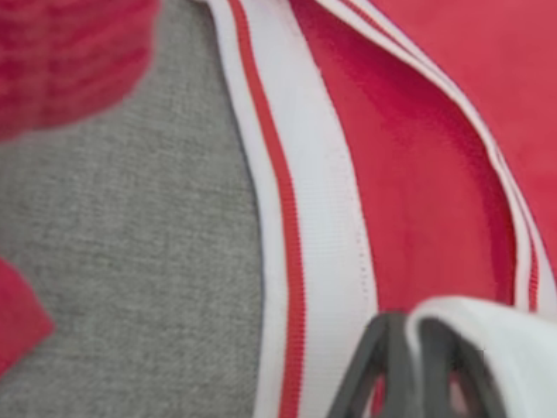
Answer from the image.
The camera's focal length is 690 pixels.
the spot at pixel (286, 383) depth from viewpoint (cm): 11
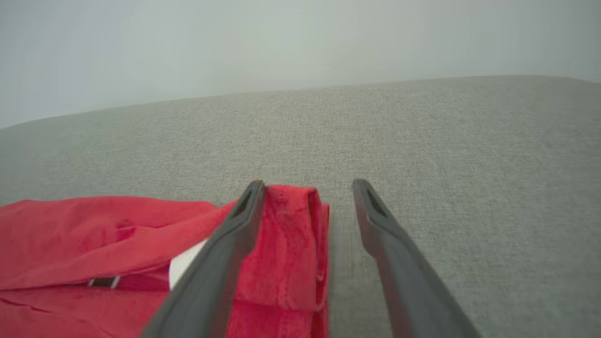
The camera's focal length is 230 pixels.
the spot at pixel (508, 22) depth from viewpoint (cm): 30
